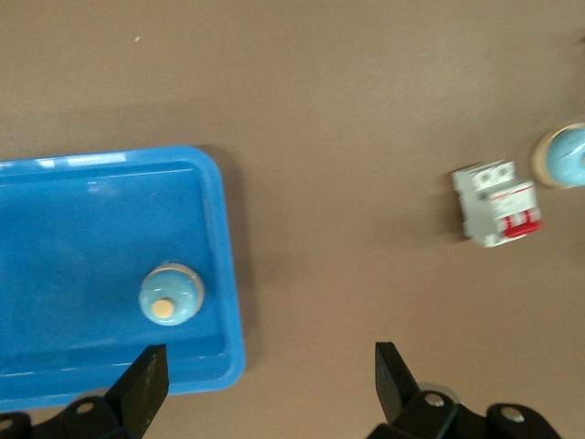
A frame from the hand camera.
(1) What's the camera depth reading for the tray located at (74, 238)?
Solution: Estimated at 14.6 inches.
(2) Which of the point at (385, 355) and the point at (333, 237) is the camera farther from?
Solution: The more distant is the point at (333, 237).
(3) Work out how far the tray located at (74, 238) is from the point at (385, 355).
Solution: Close to 14.0 inches.
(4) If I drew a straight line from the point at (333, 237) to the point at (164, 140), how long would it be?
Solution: ~7.9 inches
